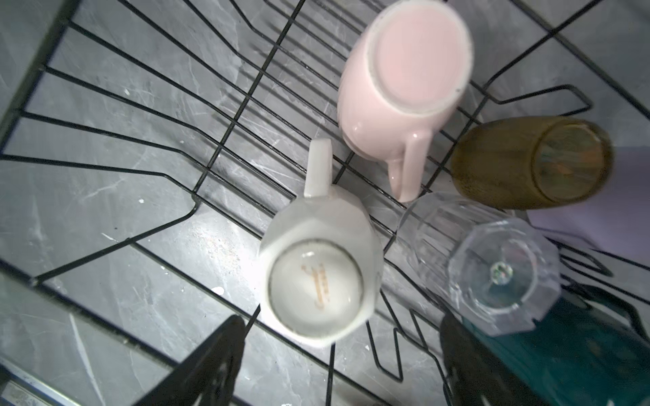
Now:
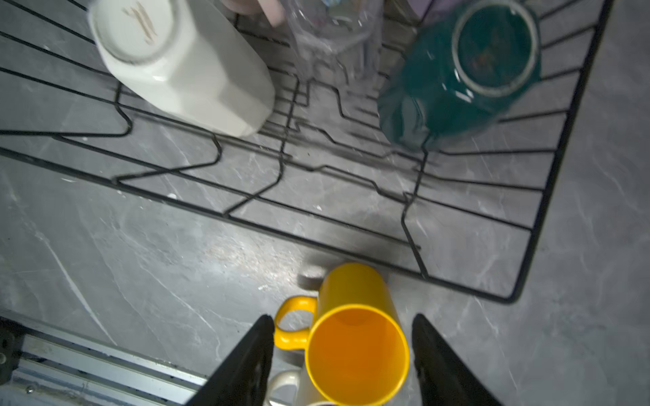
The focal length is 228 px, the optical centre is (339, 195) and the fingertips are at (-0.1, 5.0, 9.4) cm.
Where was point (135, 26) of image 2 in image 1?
[309, 285]
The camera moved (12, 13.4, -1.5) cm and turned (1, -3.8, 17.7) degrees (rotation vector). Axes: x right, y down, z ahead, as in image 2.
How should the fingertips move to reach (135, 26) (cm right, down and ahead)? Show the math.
In image 1: (309, 285)
Lens distortion: small
Corrected for the turn = (309, 285) rotated by (-1, 3.8, -17.7) degrees = (353, 292)
Shift in y = 292 - 26 = 266 px
Pixels from centre = 292 - 195 = 97 px
Depth = (focal length · move down - pixels from centre · move ahead) / shift = (228 · 13.4 - 97 · (-1.5)) / 266 = (3055.2 - (-145.5)) / 266 = 3200.7 / 266 = 12.0 cm
Right of the camera ≈ -10.9 cm
Down from the camera ≈ -8.3 cm
Offset = (right, down, depth) - fingertips = (-10.9, -8.3, 12.0) - (-0.1, 5.0, 9.4) = (-10.8, -13.3, 2.6) cm
Between the fingers? no
